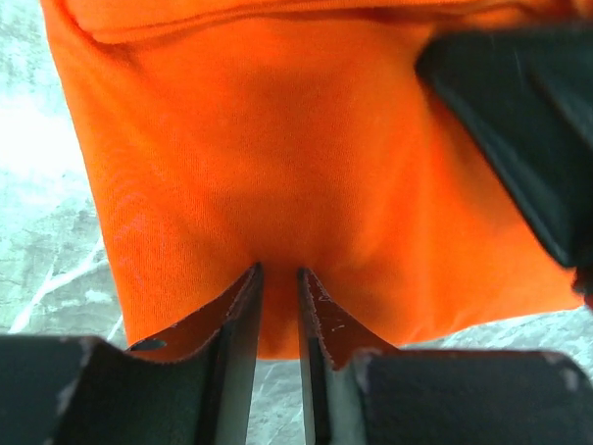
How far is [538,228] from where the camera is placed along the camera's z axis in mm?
108

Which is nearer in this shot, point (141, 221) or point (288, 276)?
point (141, 221)

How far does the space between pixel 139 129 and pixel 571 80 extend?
0.391ft

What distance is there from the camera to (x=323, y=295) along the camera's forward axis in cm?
11.1

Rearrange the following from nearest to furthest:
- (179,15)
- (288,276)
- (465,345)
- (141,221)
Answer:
(179,15)
(141,221)
(288,276)
(465,345)

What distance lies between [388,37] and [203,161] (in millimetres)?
70

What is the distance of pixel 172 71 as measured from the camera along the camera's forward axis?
0.111 m

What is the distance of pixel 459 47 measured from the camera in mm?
114

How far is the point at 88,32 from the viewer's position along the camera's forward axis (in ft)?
0.330

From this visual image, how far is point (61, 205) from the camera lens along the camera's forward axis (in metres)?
0.123

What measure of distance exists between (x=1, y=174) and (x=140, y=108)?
0.156 ft

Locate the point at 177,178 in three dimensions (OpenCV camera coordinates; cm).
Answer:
(-3.8, -1.4, 12.2)

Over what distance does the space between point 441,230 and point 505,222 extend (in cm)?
2.9

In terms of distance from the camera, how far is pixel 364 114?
4.99 inches

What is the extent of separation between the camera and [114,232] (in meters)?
0.124

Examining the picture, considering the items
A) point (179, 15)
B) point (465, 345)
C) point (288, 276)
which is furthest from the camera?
point (465, 345)

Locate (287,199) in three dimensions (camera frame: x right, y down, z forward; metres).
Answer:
(-0.003, -0.008, 0.133)

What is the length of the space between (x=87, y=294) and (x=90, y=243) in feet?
0.070

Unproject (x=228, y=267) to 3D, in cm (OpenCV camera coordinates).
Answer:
(-2.4, 1.6, 13.8)

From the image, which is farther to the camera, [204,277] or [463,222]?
[463,222]

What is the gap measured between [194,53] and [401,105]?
0.223ft

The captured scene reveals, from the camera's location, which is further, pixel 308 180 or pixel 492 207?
pixel 492 207

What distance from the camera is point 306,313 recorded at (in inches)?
3.79
